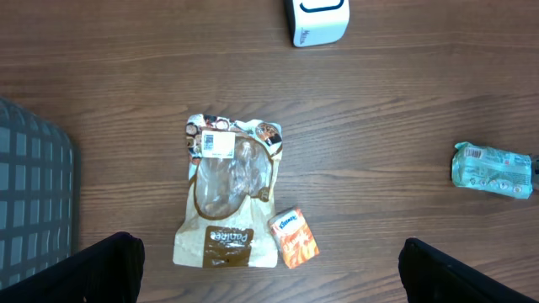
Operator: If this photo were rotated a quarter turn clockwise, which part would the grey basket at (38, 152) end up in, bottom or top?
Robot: top
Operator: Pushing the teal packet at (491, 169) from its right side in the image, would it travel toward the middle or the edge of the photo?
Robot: the middle
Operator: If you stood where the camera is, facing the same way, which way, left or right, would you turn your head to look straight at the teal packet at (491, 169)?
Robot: right
